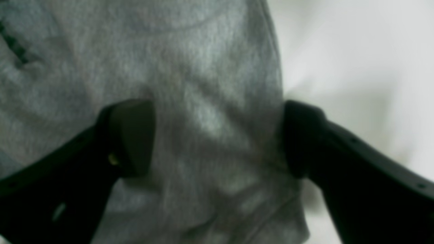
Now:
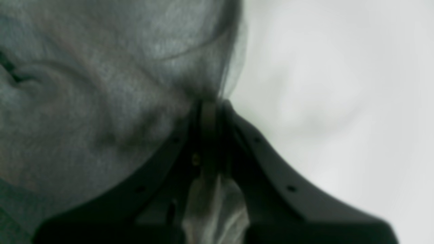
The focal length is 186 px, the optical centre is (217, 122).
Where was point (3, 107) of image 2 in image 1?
out of view
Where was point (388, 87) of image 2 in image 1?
out of view
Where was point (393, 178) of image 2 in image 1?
out of view
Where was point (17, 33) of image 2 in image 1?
out of view
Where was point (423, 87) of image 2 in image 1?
out of view
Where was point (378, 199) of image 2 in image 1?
out of view
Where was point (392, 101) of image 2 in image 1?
out of view
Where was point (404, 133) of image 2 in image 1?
out of view
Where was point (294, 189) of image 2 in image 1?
on the gripper
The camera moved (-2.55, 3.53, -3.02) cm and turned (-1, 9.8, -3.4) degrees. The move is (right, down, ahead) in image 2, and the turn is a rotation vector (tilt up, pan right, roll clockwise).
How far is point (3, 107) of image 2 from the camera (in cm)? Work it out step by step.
Same point in image 1: out of view, so can't triangulate
Estimated depth ≈ 10.5 cm
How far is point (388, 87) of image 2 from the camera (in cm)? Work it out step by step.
Same point in image 1: out of view, so can't triangulate
Estimated depth ≈ 15.0 cm
